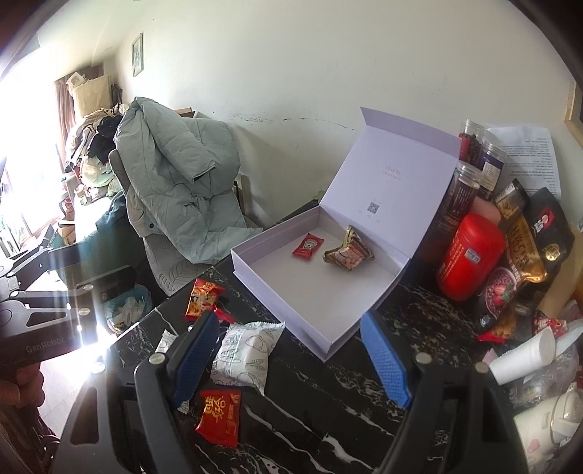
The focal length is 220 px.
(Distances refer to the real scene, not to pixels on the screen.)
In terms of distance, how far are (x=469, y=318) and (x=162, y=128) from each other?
3.392ft

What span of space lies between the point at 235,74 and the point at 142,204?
0.61 meters

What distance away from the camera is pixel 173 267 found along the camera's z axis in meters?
0.75

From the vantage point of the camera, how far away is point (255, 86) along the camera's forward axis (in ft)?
2.10

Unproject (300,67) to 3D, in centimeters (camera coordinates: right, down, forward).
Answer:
(3.1, -56.2, 50.8)

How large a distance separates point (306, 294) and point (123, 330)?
0.93 metres

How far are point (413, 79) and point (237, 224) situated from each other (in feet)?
2.66

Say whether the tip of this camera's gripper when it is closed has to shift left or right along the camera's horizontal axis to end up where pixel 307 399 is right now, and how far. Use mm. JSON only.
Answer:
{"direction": "right", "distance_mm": 21}

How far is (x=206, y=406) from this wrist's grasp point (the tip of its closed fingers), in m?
0.19

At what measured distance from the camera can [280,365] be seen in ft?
0.92

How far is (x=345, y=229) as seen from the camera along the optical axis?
44.8 centimetres

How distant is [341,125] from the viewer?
1.812 ft

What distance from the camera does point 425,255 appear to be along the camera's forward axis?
409 millimetres

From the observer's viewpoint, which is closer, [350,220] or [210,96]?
[350,220]

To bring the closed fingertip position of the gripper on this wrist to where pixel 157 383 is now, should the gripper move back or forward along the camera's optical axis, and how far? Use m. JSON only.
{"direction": "back", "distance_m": 0.072}

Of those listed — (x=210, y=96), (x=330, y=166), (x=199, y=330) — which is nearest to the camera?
(x=199, y=330)

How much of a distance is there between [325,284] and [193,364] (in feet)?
1.05

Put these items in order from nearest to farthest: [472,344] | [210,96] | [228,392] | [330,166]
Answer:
[228,392] < [472,344] < [330,166] < [210,96]

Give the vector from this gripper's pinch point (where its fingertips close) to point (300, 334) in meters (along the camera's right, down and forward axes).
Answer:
(0.013, 0.077, 0.171)

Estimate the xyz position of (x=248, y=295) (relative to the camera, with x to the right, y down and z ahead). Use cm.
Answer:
(-6.9, 7.2, 36.6)

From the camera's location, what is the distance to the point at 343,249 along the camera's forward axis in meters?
0.39

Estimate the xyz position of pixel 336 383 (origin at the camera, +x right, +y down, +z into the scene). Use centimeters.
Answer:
(6.2, 17.5, 25.9)

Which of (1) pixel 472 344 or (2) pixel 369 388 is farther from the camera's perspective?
(1) pixel 472 344

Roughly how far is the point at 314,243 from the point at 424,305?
25.0cm

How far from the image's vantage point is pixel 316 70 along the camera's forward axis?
0.49m

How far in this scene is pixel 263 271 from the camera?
403mm

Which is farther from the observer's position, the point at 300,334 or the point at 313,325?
the point at 313,325
